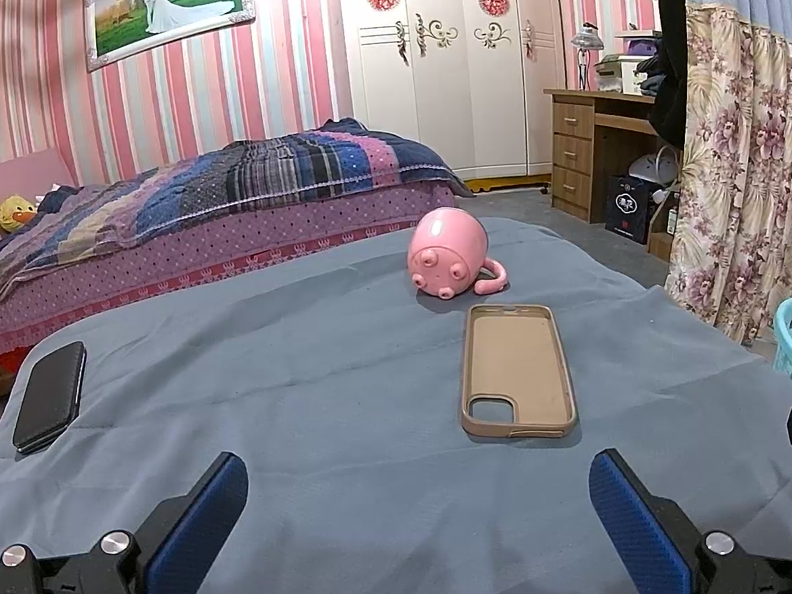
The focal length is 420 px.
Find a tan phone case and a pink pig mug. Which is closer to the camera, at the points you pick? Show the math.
Tan phone case: at (517, 372), depth ≈ 30.2 cm
Pink pig mug: at (448, 253), depth ≈ 38.4 cm
Depths: 30.2 < 38.4
Answer: tan phone case
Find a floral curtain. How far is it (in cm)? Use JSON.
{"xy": [755, 177], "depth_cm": 70.8}
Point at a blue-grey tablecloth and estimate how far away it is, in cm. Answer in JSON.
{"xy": [349, 382], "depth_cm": 31.3}
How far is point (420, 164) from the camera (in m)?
1.22
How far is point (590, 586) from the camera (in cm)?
16.3
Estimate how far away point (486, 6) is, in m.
2.11
